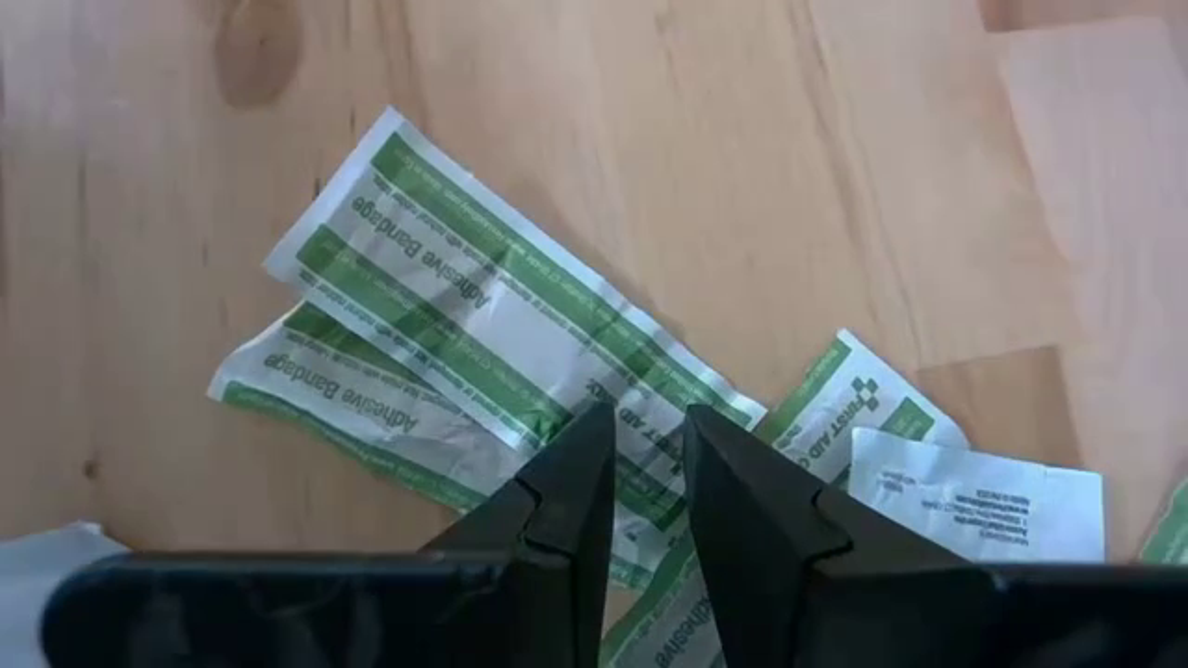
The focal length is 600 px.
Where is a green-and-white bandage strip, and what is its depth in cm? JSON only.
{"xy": [411, 253], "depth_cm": 9.0}
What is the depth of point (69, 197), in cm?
8.4
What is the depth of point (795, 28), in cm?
11.1
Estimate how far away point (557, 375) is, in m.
0.092
